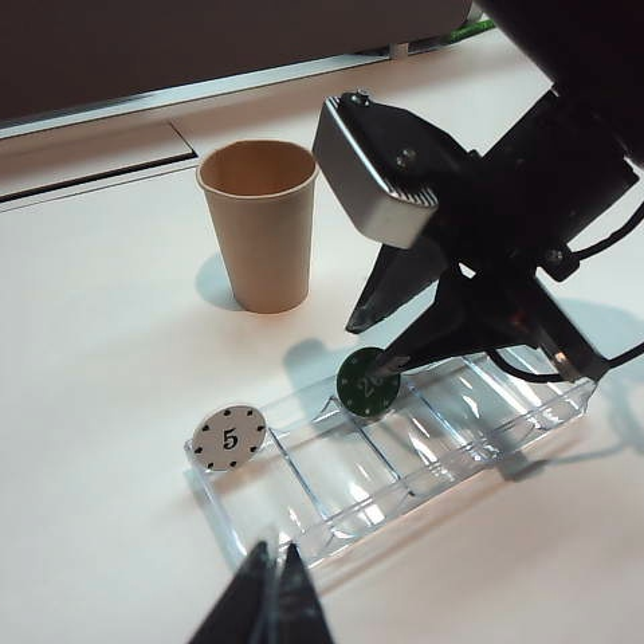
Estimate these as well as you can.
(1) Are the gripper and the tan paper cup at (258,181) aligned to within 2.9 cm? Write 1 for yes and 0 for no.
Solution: 0
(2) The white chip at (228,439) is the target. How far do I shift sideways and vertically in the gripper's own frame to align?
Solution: left: 4.4 cm, down: 11.5 cm
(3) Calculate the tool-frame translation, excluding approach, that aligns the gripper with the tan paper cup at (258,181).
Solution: left: 4.4 cm, down: 3.4 cm
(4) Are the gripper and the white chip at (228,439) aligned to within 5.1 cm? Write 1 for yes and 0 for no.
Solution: 0
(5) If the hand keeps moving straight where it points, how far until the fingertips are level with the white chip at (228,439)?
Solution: 16.8 cm
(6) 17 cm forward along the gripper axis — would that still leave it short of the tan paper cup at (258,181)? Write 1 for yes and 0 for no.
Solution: 1
